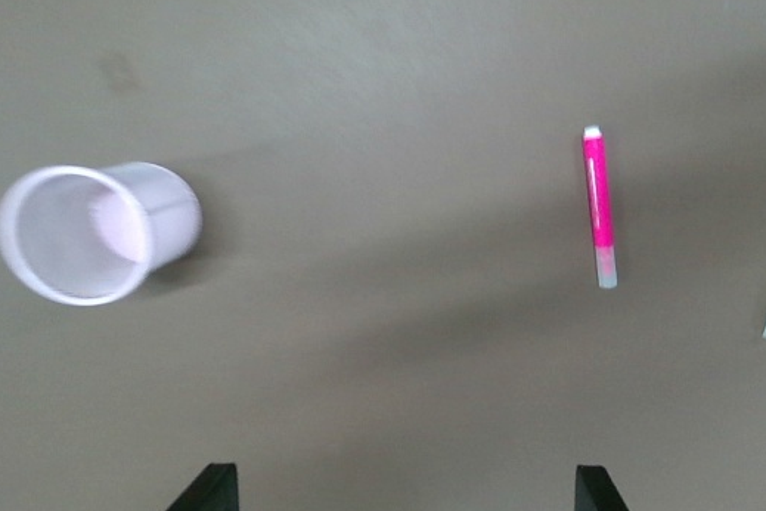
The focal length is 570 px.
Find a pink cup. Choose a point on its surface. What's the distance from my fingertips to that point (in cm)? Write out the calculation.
Where the fingertips would meet: at (408, 478), depth ≈ 16.4 cm
Pink cup: at (78, 234), depth ≈ 41.0 cm
Ahead = object depth - fingertip depth = 41.0 - 16.4 = 24.6 cm
Right of the fingertips ≈ -25.4 cm
Down from the fingertips ≈ -8.2 cm
Straight-line distance = sqrt(ahead^2 + right^2 + down^2) = sqrt(24.6^2 + (-25.4)^2 + (-8.2)^2) = 36.3 cm
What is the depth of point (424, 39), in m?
0.42
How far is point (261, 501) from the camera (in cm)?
51.7
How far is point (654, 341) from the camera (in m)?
0.50
